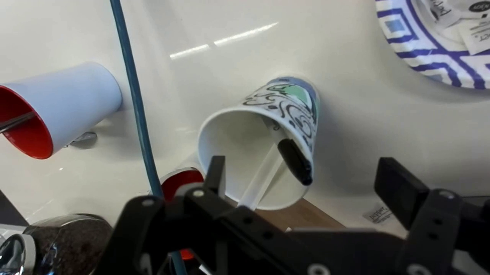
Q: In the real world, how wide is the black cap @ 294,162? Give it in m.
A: Approximately 0.013 m.
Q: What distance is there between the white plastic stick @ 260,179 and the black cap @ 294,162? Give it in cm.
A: Around 4.3 cm, point to point.
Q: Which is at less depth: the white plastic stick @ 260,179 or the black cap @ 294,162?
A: The black cap is closer to the camera.
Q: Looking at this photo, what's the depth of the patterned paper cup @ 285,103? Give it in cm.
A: The camera is 20.1 cm from the patterned paper cup @ 285,103.
